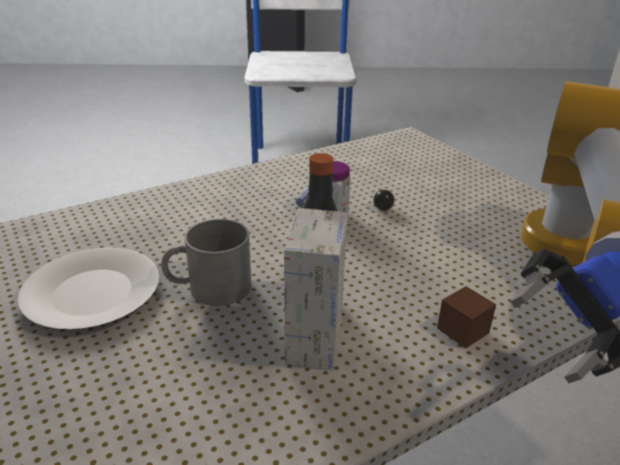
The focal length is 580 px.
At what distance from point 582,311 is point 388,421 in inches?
9.76

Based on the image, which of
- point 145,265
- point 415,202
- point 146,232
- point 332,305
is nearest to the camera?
point 332,305

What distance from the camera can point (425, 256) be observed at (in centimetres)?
95.1

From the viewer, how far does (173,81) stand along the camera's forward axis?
3.668 m

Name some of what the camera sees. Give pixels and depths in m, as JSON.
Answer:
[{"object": "box", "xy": [314, 287], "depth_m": 0.665}, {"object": "mug", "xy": [215, 269], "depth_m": 0.799}]

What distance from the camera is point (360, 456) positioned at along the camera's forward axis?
62.1 centimetres

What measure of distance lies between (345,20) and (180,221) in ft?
5.733

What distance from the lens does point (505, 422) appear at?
141.4 centimetres

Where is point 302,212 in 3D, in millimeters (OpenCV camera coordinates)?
(-9, -25, 716)

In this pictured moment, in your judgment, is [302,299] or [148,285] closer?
[302,299]

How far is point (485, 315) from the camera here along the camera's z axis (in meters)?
0.760

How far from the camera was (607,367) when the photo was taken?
58.3cm

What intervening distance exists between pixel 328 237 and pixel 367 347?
18.4 cm

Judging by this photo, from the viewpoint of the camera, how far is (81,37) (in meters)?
3.879

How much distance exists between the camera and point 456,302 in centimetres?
76.8

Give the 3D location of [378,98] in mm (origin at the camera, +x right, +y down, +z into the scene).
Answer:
(410, -800, 3451)

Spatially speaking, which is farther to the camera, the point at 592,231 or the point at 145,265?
the point at 145,265

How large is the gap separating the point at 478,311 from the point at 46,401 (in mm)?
544
